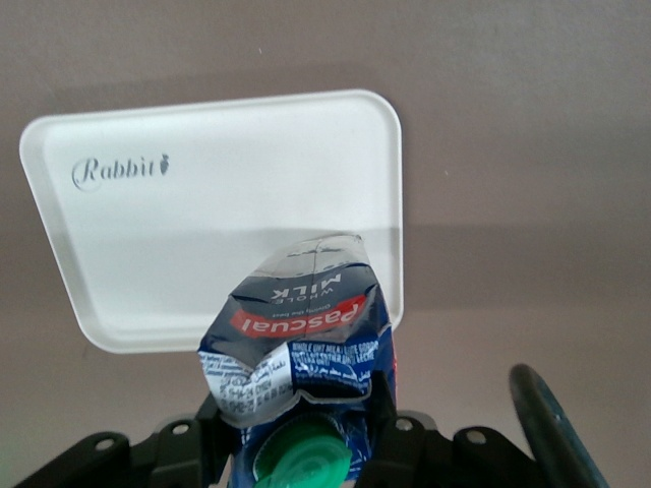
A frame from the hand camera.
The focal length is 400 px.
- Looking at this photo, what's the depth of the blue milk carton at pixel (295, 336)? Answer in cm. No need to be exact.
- Close to 13cm.
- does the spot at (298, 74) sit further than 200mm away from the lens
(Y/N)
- Y
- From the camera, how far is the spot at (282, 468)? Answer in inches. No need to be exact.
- That's 5in.
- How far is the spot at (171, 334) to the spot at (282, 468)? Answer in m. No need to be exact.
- Approximately 0.29m.
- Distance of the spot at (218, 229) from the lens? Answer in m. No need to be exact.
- About 0.34m from the camera.
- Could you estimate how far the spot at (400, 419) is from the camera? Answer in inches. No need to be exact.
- It's roughly 5in from the lens.
